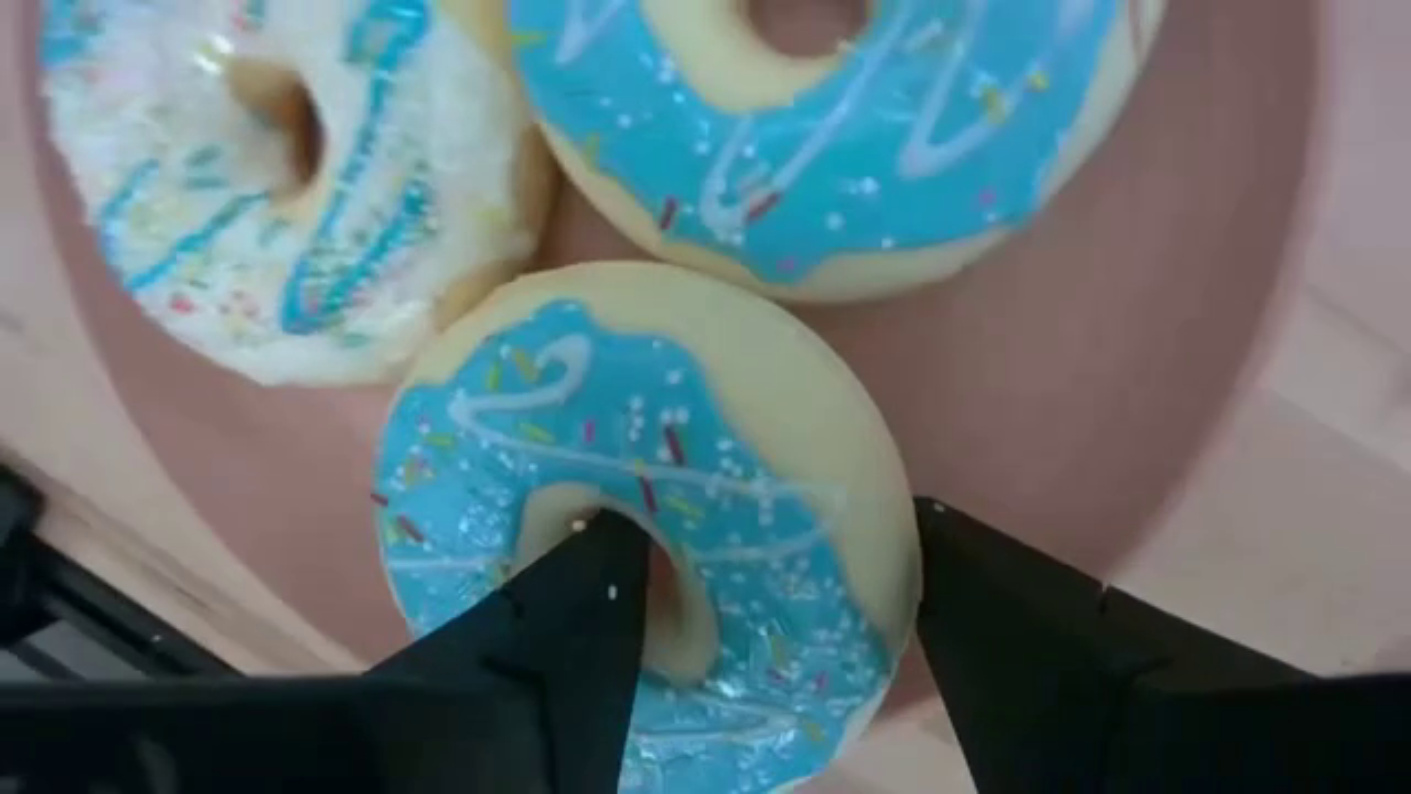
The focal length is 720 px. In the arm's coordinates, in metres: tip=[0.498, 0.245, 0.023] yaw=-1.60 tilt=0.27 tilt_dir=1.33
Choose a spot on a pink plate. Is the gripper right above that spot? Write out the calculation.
Pink plate: at (1235, 265)
Where the gripper would land: (772, 525)
Gap right in the image ≈ 0.065 m
Gap up in the image ≈ 0.038 m
Image right, in the arm's axes = (cos(yaw), sin(yaw)) = (cos(-1.60), sin(-1.60)) = (-0.029, -1.000)
Image up, in the arm's axes = (-sin(yaw), cos(yaw)) = (1.000, -0.029)
Move = gap right × image right + gap up × image up = 0.065 × (-0.029, -1.000) + 0.038 × (1.000, -0.029) = (0.036, -0.066) m
Target = tip + move = (0.498, 0.245) + (0.036, -0.066) = (0.534, 0.179) m
Length of the move = √(0.036² + (-0.066)²) = 0.075 m
Lined up (within 0.02 m)? 0.075 ≥ 0.02, so no
